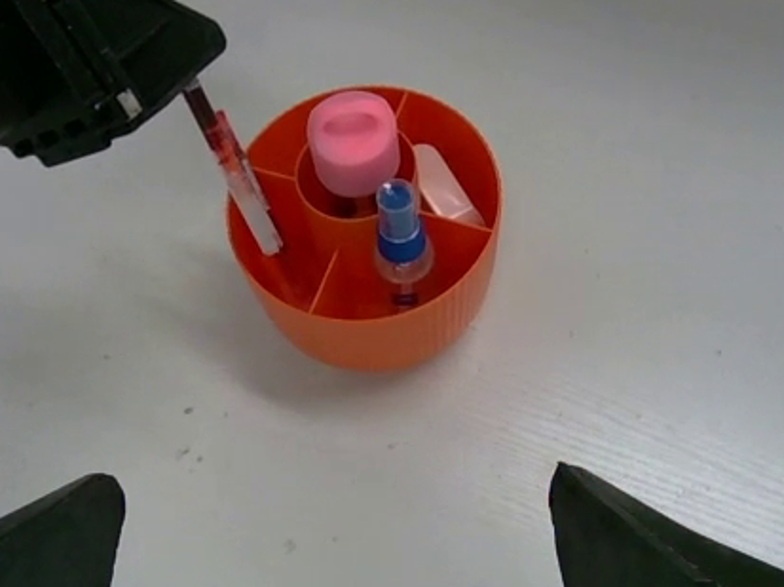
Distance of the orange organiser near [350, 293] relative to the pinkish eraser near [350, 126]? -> 9.4 cm
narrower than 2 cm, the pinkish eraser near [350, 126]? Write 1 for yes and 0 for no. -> 0
